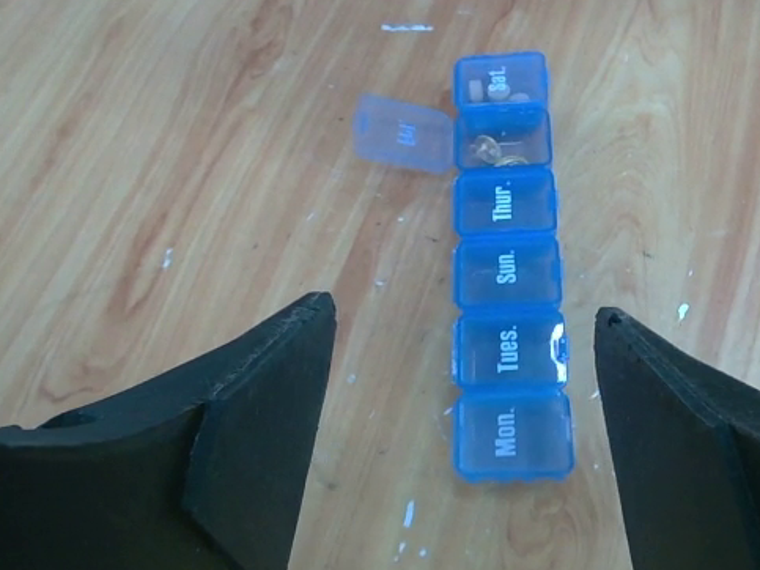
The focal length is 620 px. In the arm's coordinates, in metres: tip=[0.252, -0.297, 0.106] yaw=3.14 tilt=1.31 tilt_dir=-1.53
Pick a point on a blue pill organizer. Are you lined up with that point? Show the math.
Blue pill organizer: at (510, 342)
Spot straight below the gripper: (494, 374)
Gap right in the image: about 0.006 m
Gap up in the image: about 0.011 m
Image right, in the arm's axes = (cos(yaw), sin(yaw)) = (cos(3.14), sin(3.14)) = (-1.000, 0.002)
Image up, in the arm's axes = (-sin(yaw), cos(yaw)) = (-0.002, -1.000)
Move = gap right * image right + gap up * image up = 0.006 * (-1.000, 0.002) + 0.011 * (-0.002, -1.000) = (-0.006, -0.011) m
New position = tip + move = (0.252, -0.297) + (-0.006, -0.011) = (0.246, -0.308) m
Distance to move = sqrt((-0.006)^2 + (-0.011)^2) = 0.013 m
Lined up (within 0.02 m)? 0.013 < 0.02, so yes
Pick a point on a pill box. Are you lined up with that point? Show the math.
Pill box: at (510, 436)
Spot straight below the gripper: (494, 374)
Gap right in the image: about 0.006 m
Gap up in the image: about -0.021 m
Image right, in the arm's axes = (cos(yaw), sin(yaw)) = (cos(3.14), sin(3.14)) = (-1.000, 0.002)
Image up, in the arm's axes = (-sin(yaw), cos(yaw)) = (-0.002, -1.000)
Move = gap right * image right + gap up * image up = 0.006 * (-1.000, 0.002) + (-0.021) * (-0.002, -1.000) = (-0.006, 0.021) m
New position = tip + move = (0.252, -0.297) + (-0.006, 0.021) = (0.246, -0.276) m
Distance to move = sqrt((-0.006)^2 + 0.021^2) = 0.022 m
Lined up (within 0.02 m)? 0.022 >= 0.02, so no
